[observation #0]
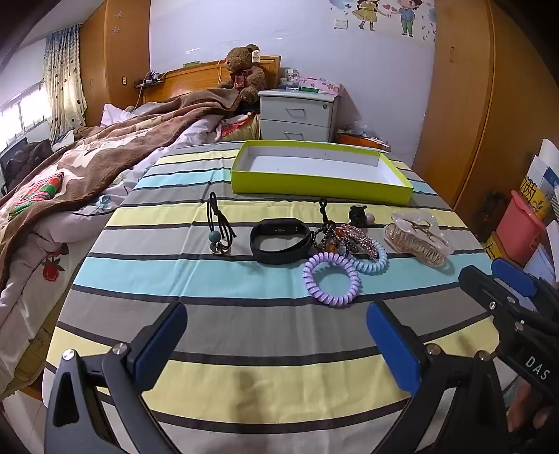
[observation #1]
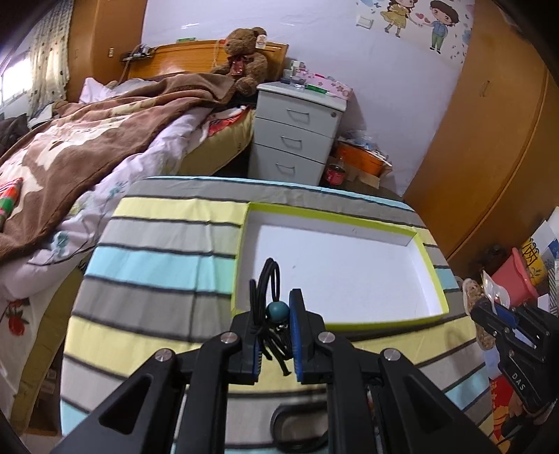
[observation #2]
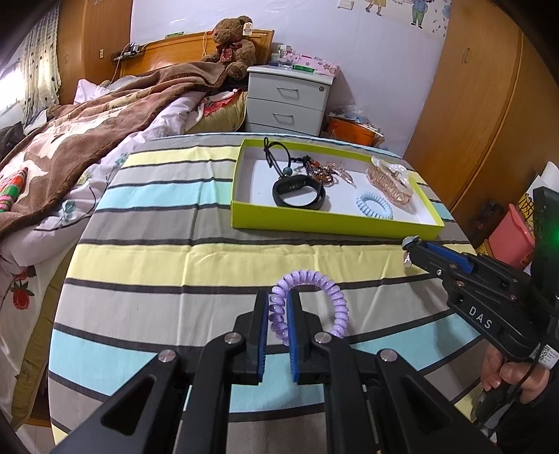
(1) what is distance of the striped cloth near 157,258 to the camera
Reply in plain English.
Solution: Depth: 18.3 centimetres.
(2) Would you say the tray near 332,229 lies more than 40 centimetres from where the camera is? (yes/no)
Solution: No
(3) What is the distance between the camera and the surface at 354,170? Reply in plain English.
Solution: Approximately 33.2 centimetres.
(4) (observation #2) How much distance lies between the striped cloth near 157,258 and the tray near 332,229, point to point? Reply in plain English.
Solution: Looks like 18.0 centimetres.
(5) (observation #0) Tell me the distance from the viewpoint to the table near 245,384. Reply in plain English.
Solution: It's roughly 12.4 centimetres from the lens.
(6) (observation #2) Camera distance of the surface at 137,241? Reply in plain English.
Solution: Depth: 19.0 centimetres.
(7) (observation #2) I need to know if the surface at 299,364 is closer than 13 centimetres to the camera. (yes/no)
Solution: Yes
